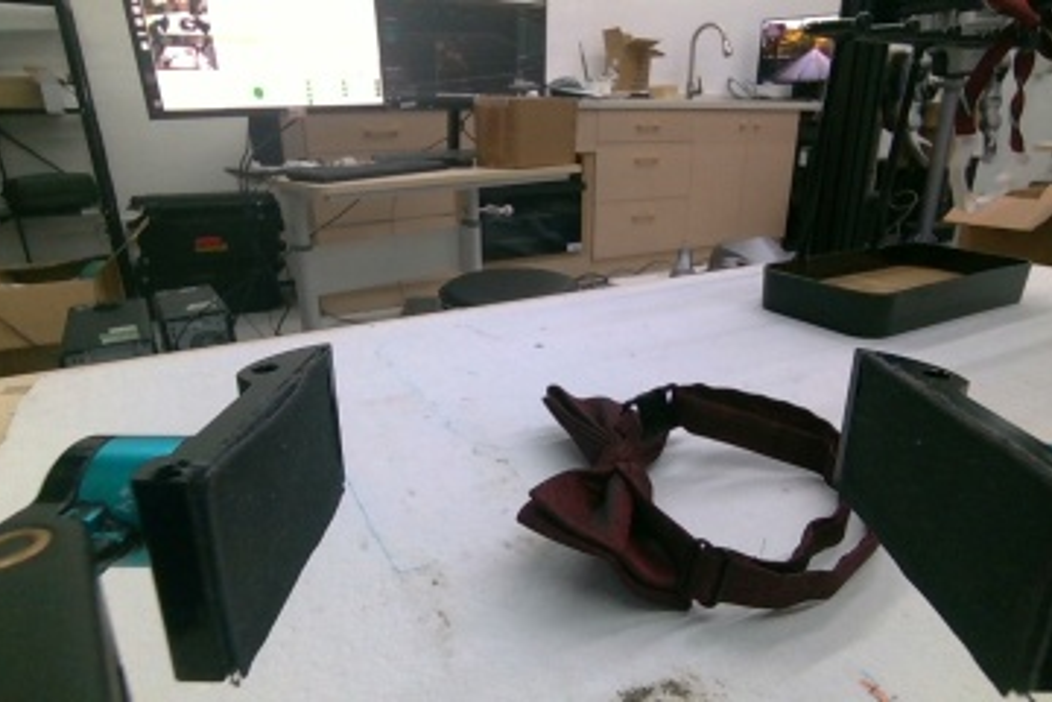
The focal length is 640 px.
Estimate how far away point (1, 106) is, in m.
2.237
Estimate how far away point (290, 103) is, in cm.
158.8
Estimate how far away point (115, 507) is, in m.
0.068
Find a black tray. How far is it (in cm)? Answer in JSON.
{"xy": [860, 305], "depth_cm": 40.2}
